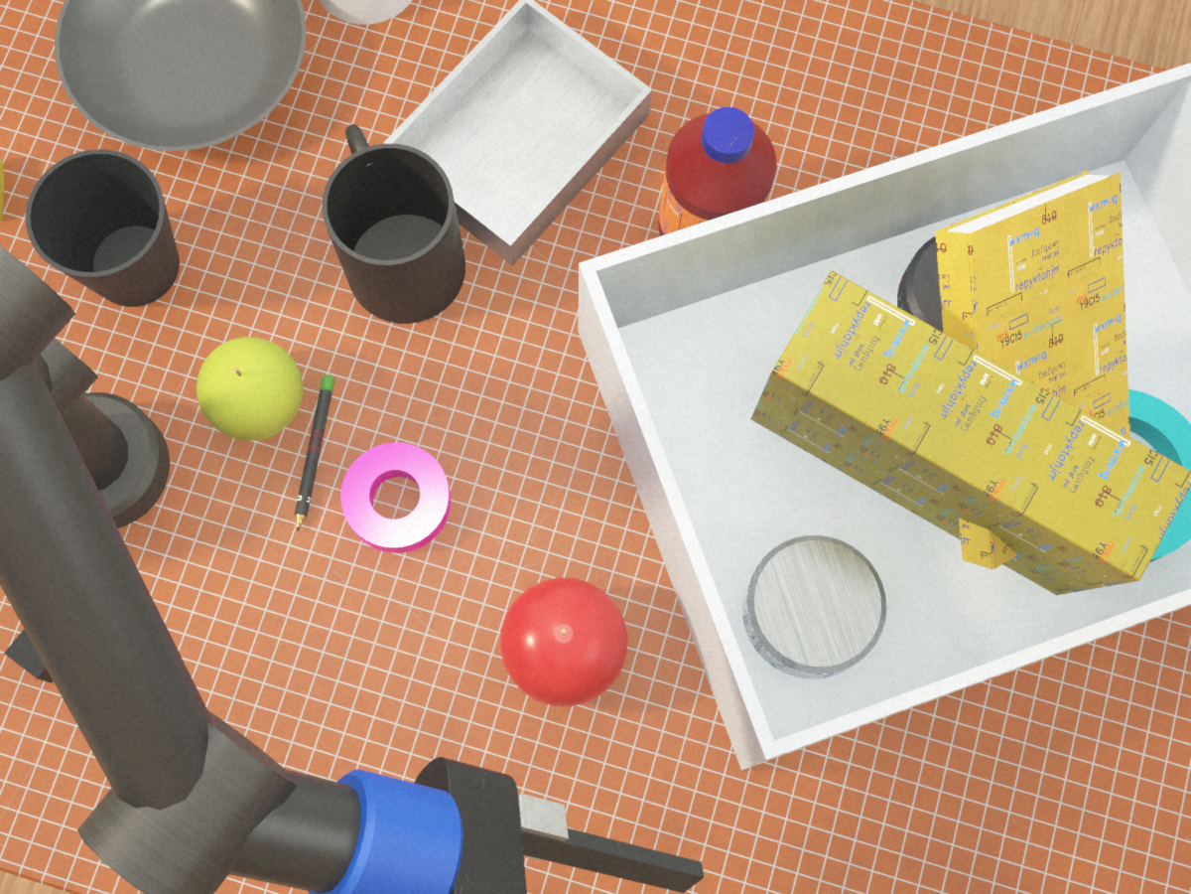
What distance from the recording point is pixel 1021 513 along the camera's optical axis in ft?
2.54

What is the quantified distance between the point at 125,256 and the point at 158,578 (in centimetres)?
21.8

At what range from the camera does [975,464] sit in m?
0.78

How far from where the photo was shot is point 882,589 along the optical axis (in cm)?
90.7

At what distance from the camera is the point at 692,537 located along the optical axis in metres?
0.83

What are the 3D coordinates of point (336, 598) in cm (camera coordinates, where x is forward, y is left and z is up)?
(93.6, 16.2, -9.5)

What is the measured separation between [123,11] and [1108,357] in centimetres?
69.0

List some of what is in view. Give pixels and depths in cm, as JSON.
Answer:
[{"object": "bowl", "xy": [178, 66], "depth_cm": 102.5}, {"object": "bottle", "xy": [715, 169], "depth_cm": 88.7}]

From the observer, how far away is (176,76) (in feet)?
3.36

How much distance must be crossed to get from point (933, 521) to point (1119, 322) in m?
0.16

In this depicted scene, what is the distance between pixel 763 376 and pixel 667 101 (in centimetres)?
20.8

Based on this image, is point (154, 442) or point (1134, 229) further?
point (1134, 229)

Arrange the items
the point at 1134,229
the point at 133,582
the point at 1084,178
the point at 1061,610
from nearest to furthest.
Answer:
the point at 133,582
the point at 1084,178
the point at 1061,610
the point at 1134,229

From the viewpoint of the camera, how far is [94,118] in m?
0.98

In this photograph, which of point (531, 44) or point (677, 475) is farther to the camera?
point (531, 44)

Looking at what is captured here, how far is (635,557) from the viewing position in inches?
37.23

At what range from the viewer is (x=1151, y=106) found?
36.81 inches

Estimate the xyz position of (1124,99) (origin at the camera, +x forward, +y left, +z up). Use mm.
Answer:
(906, -321, 210)
